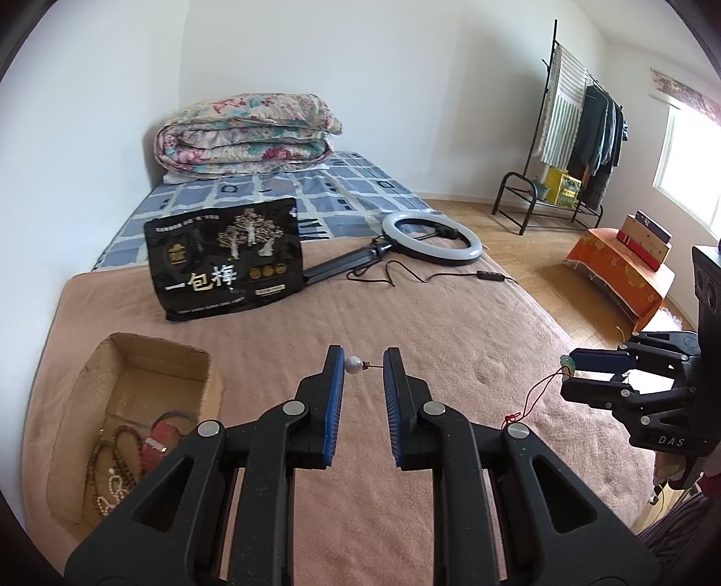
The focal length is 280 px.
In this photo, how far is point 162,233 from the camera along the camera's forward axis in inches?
12.25

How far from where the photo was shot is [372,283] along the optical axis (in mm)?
498

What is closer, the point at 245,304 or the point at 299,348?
the point at 299,348

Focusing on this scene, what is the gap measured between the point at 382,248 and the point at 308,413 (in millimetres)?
508

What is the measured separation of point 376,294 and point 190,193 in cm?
75.9

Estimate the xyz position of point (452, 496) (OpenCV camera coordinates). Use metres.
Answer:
(0.020, 0.047, 0.046)

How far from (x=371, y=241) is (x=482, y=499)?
1.940ft

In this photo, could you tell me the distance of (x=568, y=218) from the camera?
7.761 ft

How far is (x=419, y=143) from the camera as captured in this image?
1.640m

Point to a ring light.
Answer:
(431, 240)

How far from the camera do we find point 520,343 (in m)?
0.414

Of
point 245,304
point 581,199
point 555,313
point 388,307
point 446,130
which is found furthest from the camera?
point 581,199

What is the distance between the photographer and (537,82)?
1501 millimetres

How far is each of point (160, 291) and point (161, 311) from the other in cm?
6.3

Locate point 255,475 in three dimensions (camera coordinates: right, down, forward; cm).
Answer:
(-2.6, 4.7, 5.3)

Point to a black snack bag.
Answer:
(225, 261)

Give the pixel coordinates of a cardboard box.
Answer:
(204,368)

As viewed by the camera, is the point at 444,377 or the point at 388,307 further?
the point at 388,307

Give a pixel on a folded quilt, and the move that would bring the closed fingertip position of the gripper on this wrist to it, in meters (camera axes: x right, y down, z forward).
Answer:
[247, 135], offset (-0.431, -0.598, 0.750)

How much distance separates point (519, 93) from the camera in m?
1.544

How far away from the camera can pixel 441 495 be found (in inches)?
1.95
